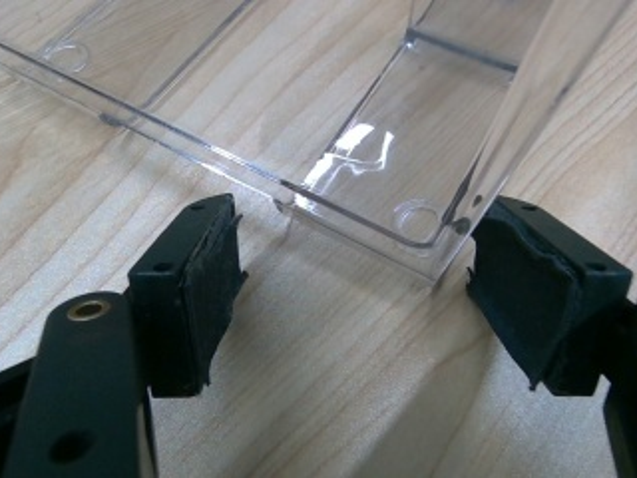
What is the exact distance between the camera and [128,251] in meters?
0.111

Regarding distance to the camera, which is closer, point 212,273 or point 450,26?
point 212,273

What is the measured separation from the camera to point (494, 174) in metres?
0.119

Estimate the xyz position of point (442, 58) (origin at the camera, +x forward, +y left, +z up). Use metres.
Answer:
(0.140, -0.041, 0.059)

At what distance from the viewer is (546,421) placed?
0.300 ft

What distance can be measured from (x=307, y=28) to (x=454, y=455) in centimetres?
13.4

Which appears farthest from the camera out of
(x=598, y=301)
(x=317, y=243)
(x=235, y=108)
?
(x=235, y=108)

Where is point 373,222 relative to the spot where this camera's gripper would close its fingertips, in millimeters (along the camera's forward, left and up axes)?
(2, -2, 7)

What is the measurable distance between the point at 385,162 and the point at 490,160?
0.099 feet

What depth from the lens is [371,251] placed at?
110 millimetres

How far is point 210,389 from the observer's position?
0.096m

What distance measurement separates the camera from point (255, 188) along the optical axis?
0.119 meters

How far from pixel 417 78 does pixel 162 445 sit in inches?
4.82

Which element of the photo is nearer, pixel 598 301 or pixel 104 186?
pixel 598 301

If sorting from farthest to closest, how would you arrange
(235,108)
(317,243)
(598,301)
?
1. (235,108)
2. (317,243)
3. (598,301)

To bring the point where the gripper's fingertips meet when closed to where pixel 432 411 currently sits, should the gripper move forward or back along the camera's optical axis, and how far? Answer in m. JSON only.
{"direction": "back", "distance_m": 0.018}

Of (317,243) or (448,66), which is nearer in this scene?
(317,243)

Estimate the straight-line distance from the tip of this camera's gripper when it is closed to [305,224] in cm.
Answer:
1.7

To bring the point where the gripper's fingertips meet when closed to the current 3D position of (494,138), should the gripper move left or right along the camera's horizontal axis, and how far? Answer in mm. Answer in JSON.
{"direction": "right", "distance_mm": 39}

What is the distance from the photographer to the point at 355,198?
117 mm

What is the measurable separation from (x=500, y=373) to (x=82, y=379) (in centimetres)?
8.3

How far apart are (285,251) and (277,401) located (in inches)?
1.41

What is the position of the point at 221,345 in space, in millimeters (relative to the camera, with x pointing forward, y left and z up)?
(100, 22, -25)

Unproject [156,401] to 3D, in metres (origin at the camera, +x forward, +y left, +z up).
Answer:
(0.095, 0.035, -0.035)

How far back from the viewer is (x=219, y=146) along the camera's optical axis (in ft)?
0.411

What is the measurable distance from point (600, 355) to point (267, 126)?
3.93 inches

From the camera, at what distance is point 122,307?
0.068m
